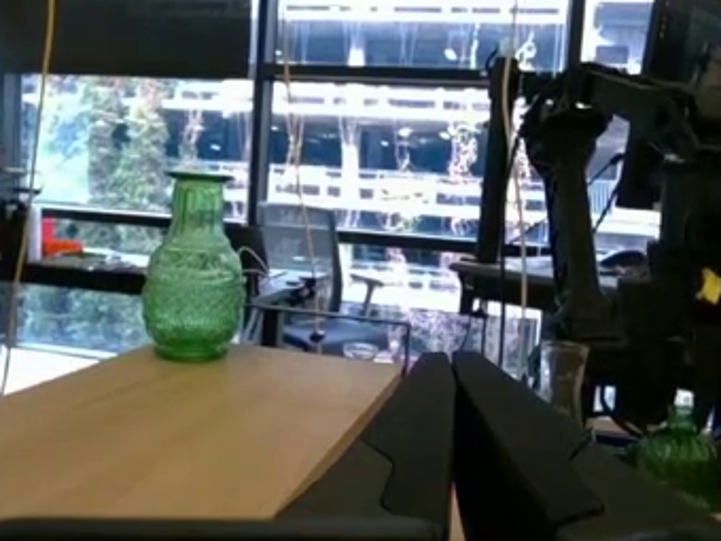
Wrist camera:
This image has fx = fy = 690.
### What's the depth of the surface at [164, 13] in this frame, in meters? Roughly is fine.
3.33m

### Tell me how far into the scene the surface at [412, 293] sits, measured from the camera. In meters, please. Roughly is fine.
3.23m

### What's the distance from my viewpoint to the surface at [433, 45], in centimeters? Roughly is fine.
311cm

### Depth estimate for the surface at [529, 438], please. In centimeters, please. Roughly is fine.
7cm

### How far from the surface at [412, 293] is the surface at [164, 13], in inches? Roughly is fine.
71in

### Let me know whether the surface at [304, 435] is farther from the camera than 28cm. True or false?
true

